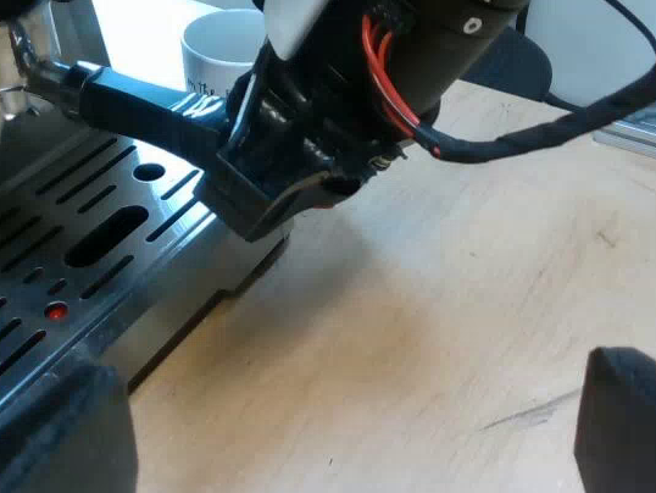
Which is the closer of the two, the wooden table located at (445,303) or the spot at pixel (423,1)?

the spot at pixel (423,1)

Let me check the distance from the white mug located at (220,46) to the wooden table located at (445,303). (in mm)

247 mm

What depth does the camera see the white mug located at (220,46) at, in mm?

536 mm

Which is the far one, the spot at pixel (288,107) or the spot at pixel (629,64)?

the spot at pixel (629,64)

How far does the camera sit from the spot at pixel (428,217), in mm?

518 mm

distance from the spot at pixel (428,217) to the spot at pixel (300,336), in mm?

142 mm

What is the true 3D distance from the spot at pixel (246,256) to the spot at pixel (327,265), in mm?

62 mm

